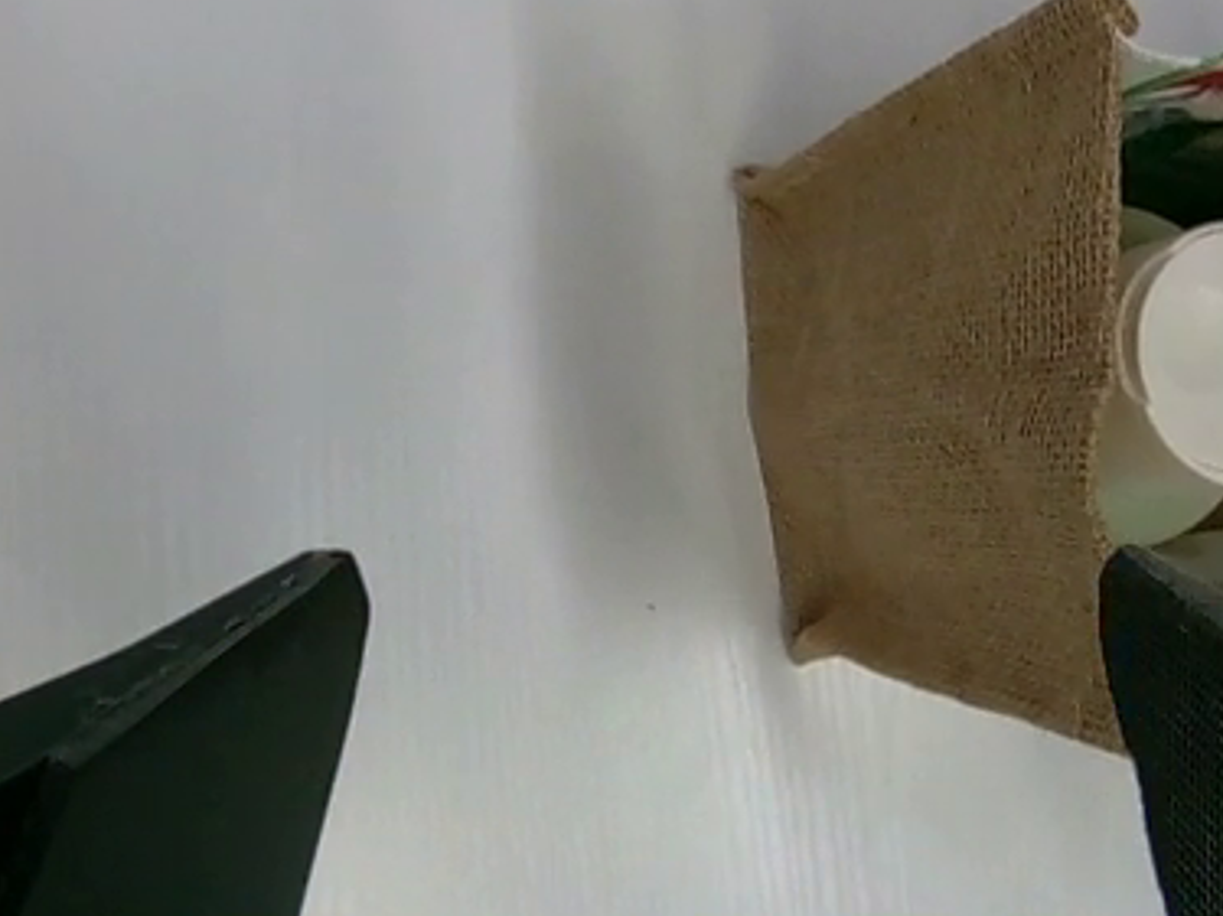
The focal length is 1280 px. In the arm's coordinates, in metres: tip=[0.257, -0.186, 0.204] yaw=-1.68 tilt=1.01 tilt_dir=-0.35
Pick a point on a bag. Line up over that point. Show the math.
Bag: at (957, 418)
Where the gripper would land: (470, 563)
Gap right in the picture ≈ 0.077 m
Gap up in the picture ≈ 0.029 m
Picture right, in the arm's axes = (cos(yaw), sin(yaw)) = (cos(-1.68), sin(-1.68)) = (-0.109, -0.994)
Picture up, in the arm's axes = (-sin(yaw), cos(yaw)) = (0.994, -0.109)
Move = gap right × picture right + gap up × picture up = 0.077 × (-0.109, -0.994) + 0.029 × (0.994, -0.109) = (0.020, -0.080) m
Target = tip + move = (0.257, -0.186) + (0.020, -0.080) = (0.277, -0.266) m
Distance to move = √(0.020² + (-0.080)²) = 0.082 m
Lined up before the move (within 0.02 m)? 0.082 ≥ 0.02, so no
